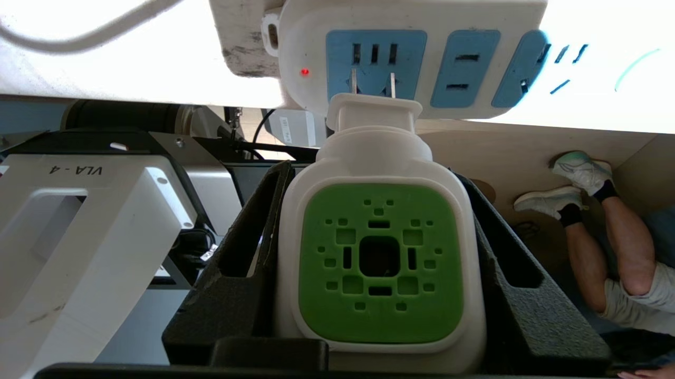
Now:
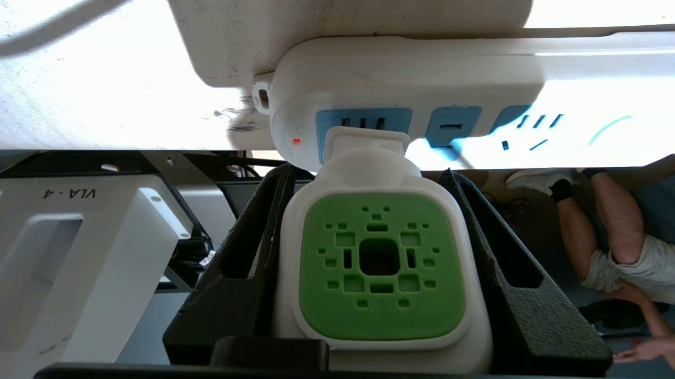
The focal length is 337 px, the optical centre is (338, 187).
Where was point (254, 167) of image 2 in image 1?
[260, 151]
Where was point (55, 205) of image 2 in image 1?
[60, 181]
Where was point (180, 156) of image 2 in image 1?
[189, 138]
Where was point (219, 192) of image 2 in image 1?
[227, 174]
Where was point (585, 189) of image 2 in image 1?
[594, 215]
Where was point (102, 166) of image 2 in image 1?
[111, 144]
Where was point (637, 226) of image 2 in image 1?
[648, 253]
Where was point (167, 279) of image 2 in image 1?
[167, 273]
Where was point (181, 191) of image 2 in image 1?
[189, 173]
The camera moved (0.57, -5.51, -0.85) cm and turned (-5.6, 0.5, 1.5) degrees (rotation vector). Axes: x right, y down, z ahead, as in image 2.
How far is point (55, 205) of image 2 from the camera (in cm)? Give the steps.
In image 1: (60, 181)
Lens distortion: small
Corrected for the turn = (60, 181) rotated by (5.6, -0.5, -1.5) degrees = (53, 155)
Parallax in y = 155 - 205 = -50 px
Pixels from centre = 155 - 187 = -32 px
Depth = (focal length * move down - pixels from centre * move ahead) / parallax = (337 * (-5.51) - (-32) * (-0.85)) / (-50) = (-1856.87 - 27.2) / (-50) = -1884.07 / (-50) = 37.7 cm
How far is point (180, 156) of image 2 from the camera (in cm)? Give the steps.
In image 1: (189, 138)
Lens distortion: small
Corrected for the turn = (189, 138) rotated by (5.6, -0.5, -1.5) degrees = (181, 108)
Parallax in y = 108 - 156 = -48 px
Pixels from centre = 108 - 187 = -79 px
Depth = (focal length * move down - pixels from centre * move ahead) / parallax = (337 * (-5.51) - (-79) * (-0.85)) / (-48) = (-1856.87 - 67.15) / (-48) = -1924.02 / (-48) = 40.1 cm
